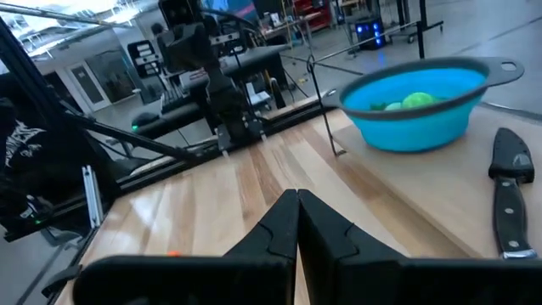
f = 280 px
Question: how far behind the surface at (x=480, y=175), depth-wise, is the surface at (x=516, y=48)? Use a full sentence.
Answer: Measured from the camera, the surface at (x=516, y=48) sits behind the surface at (x=480, y=175) by 2487 millimetres.

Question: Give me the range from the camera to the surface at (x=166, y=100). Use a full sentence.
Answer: The estimated depth of the surface at (x=166, y=100) from the camera is 1227 millimetres.

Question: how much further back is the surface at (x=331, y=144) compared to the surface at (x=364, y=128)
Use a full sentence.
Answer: Compared with the surface at (x=364, y=128), the surface at (x=331, y=144) is farther from the lens by 157 millimetres.

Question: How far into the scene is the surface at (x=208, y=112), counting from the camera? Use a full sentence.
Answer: From the look of it, the surface at (x=208, y=112) is 1092 millimetres from the camera.

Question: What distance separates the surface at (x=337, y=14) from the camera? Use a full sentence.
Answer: The z-distance from the camera to the surface at (x=337, y=14) is 4654 millimetres.

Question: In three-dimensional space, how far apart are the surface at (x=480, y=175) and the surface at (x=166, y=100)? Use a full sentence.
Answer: The real-world distance between the surface at (x=480, y=175) and the surface at (x=166, y=100) is approximately 1188 millimetres.

